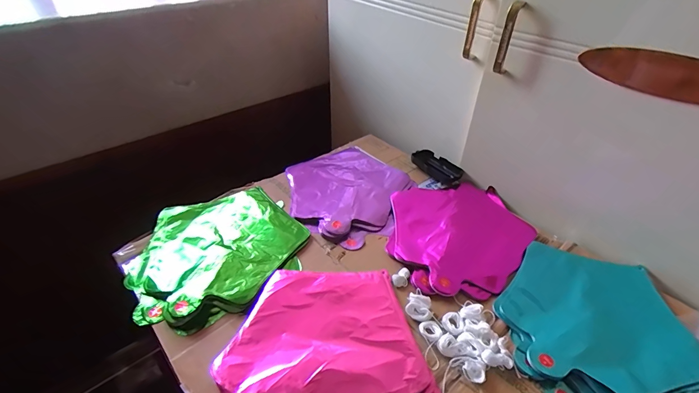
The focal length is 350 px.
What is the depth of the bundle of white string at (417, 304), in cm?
46.6
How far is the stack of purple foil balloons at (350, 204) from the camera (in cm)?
66.3
